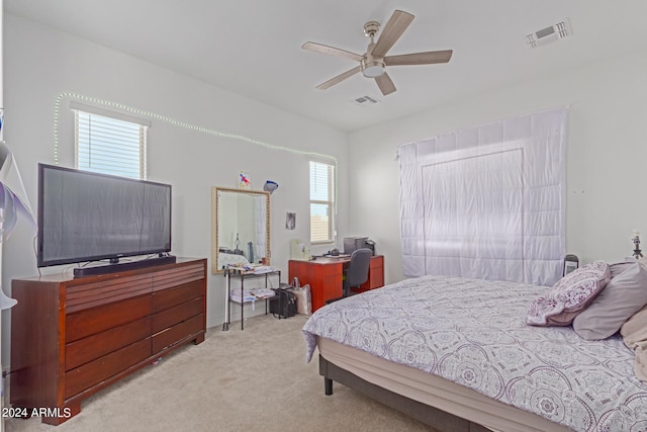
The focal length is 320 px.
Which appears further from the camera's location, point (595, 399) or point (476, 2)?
point (476, 2)

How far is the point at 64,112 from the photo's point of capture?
267 cm

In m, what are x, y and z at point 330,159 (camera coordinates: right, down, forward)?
(0.11, -0.94, 5.27)

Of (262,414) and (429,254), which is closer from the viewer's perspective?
(262,414)

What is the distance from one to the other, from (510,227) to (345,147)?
2.90 m

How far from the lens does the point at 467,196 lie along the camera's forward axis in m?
4.12

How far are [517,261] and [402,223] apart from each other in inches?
61.7

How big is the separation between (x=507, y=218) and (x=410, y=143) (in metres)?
1.71

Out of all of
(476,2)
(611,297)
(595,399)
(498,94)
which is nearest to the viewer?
(595,399)

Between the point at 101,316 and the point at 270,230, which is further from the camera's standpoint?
the point at 270,230

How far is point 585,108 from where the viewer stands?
335 centimetres

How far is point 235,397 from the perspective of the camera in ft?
7.16

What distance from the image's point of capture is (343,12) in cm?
247

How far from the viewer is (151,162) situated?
10.5 ft

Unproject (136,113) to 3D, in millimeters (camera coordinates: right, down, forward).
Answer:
(-1827, -1000, 3113)

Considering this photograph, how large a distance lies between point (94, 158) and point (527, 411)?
139 inches

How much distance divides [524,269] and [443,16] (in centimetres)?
281

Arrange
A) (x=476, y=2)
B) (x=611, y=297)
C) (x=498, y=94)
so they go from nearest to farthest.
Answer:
(x=611, y=297) < (x=476, y=2) < (x=498, y=94)

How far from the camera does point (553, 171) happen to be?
3488 millimetres

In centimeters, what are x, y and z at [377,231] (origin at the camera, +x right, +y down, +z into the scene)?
(88, 25, 516)

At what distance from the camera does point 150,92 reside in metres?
3.23

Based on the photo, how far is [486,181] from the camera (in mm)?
3955

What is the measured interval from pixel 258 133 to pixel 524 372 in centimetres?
380
